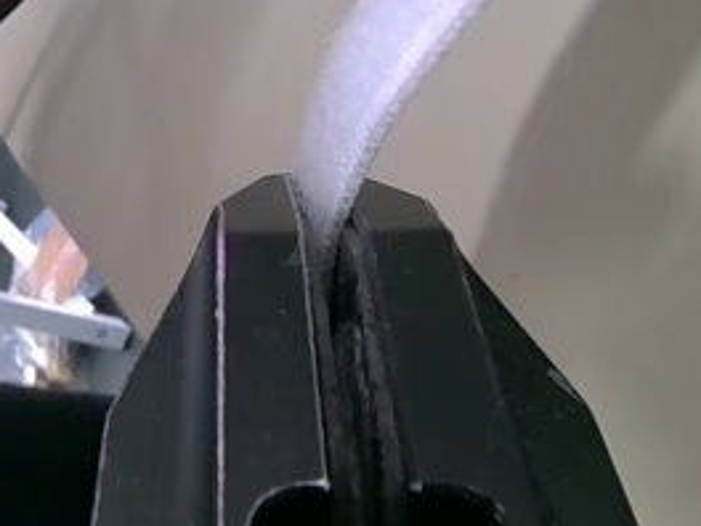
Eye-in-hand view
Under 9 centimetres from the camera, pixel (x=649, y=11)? No.
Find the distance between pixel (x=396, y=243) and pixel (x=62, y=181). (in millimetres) Approximately 212 millimetres.
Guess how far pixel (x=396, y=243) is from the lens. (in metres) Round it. Approximately 0.08 metres.
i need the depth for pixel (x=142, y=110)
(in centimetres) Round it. Approximately 25 centimetres.
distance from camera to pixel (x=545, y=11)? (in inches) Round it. Approximately 6 inches.
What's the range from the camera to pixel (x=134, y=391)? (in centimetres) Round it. Approximately 7 centimetres.
